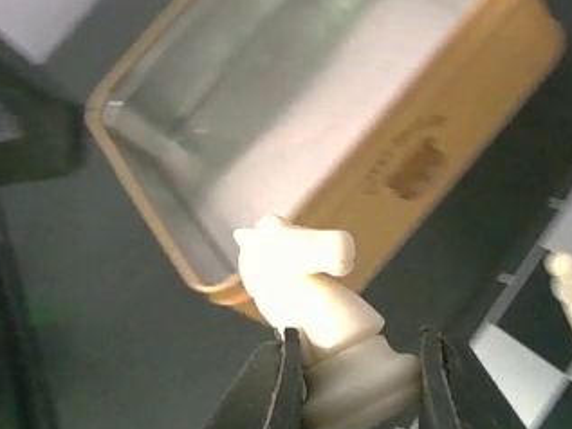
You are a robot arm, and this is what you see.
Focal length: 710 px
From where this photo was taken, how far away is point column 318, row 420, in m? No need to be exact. Its depth is about 0.08 m.
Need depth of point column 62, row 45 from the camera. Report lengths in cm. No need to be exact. Estimated at 60 cm.
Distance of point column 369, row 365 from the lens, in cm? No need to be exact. It's 9 cm away.
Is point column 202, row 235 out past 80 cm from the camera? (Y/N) N
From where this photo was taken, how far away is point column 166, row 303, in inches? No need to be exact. Close to 15 in.
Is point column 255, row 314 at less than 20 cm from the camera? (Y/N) N
